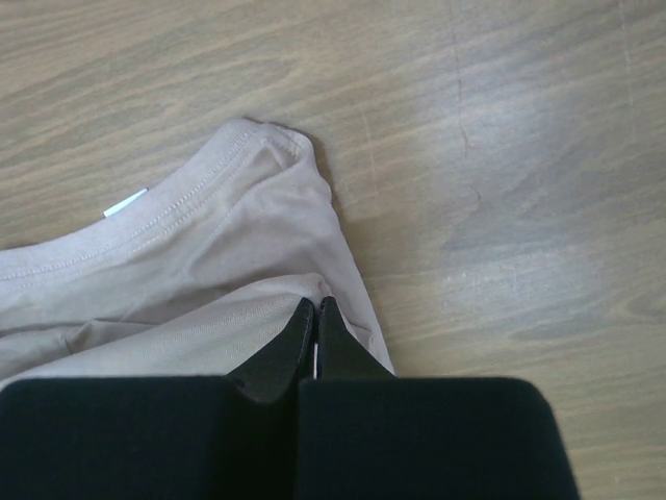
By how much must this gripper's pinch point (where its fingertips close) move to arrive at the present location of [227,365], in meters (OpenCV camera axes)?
(-0.042, 0.030, 0.030)

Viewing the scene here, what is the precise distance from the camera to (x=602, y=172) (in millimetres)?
190

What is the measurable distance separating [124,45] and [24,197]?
0.11 metres

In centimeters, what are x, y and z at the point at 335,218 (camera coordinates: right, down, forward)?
(0.0, -1.7, 20.6)

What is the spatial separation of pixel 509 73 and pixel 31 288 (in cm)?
28.4

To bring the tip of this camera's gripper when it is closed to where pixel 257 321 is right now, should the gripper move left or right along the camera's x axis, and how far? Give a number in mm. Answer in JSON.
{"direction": "left", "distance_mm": 26}

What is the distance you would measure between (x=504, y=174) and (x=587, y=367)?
116 mm

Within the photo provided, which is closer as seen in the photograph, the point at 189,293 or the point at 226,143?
the point at 226,143

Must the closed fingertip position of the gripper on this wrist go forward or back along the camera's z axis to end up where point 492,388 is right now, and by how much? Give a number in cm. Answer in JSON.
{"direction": "back", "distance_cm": 11.6}

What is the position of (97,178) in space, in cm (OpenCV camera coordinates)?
(-13.0, -4.0, 22.1)

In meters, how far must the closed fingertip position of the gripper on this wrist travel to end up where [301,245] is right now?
0.07

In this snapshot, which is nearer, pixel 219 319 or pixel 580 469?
pixel 219 319

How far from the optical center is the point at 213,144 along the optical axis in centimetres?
20.6

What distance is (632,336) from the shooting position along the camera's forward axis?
0.21m

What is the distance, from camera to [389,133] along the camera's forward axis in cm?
19.7

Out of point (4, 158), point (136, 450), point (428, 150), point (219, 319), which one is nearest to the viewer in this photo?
point (136, 450)

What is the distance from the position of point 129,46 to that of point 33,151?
0.08 m

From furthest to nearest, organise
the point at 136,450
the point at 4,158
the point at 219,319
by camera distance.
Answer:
the point at 4,158, the point at 219,319, the point at 136,450

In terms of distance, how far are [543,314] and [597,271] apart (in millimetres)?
34

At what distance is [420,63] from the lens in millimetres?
187

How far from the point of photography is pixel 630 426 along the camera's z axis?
0.23 meters

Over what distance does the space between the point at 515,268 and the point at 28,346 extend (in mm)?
289

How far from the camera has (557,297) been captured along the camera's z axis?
0.21 m

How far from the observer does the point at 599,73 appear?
0.18m

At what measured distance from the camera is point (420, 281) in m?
0.22

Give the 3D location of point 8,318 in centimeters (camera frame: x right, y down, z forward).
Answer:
(-20.3, 4.1, 25.0)

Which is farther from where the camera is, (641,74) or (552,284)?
(552,284)
